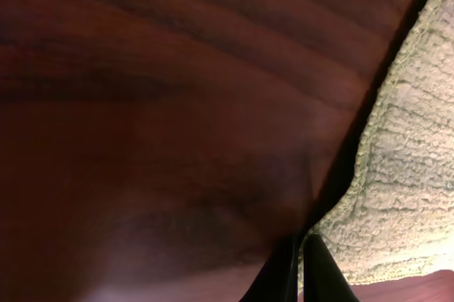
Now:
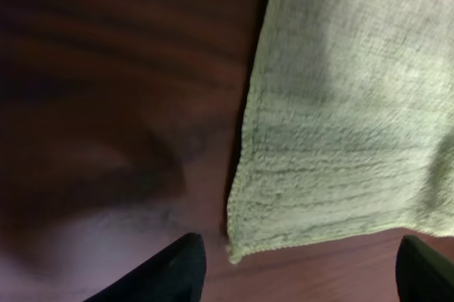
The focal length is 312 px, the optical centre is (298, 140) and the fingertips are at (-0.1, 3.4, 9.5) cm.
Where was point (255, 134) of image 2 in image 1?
[371, 160]
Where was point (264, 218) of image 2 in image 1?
[344, 258]
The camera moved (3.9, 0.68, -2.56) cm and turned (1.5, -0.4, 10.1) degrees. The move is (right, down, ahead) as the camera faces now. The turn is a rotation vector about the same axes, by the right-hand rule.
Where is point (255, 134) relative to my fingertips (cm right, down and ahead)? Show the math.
Same point in image 1: (371, 160)
Lens distortion: small
Without the rotation = (371, 160) rotated by (-1.5, 0.4, -10.1) degrees = (377, 155)
Parallax in x = 377 - 255 = 122 px
Pixels from centre = 377 - 298 = 79 px
Depth = (focal length × move right - pixels from centre × move ahead) / parallax = (312 × 3.9 - 79 × (-2.56)) / 122 = (1216.8 - (-202.24)) / 122 = 1419.04 / 122 = 11.6 cm
Right of the camera = (x - centre x) × depth / focal length = (255 - 298) × 11.6 / 312 = -1.6 cm
Down from the camera = (y - centre y) × depth / focal length = (134 - 140) × 11.6 / 312 = -0.2 cm
From the fingertips = (right, down, depth) - fingertips = (-1.6, -0.2, 11.6) - (-0.1, 3.4, 9.5) = (-1.5, -3.6, 2.1) cm
Is that point where the fingertips would close? no
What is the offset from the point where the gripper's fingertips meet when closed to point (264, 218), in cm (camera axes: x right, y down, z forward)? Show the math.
Same point in image 1: (344, 258)
Lens distortion: small
Without the rotation = (344, 258) rotated by (-1.5, 0.4, -10.1) degrees = (368, 257)
Parallax in x = 368 - 264 = 104 px
Pixels from centre = 368 - 298 = 70 px
Depth = (focal length × move right - pixels from centre × move ahead) / parallax = (312 × 3.9 - 70 × (-2.56)) / 104 = (1216.8 - (-179.2)) / 104 = 1396 / 104 = 13.4 cm
Right of the camera = (x - centre x) × depth / focal length = (264 - 298) × 13.4 / 312 = -1.5 cm
Down from the camera = (y - centre y) × depth / focal length = (218 - 140) × 13.4 / 312 = 3.4 cm
From the fingertips = (right, down, depth) - fingertips = (-1.5, 3.4, 13.4) - (-0.1, 3.4, 9.5) = (-1.4, 0.0, 3.9) cm
Is that point where the fingertips would close? no
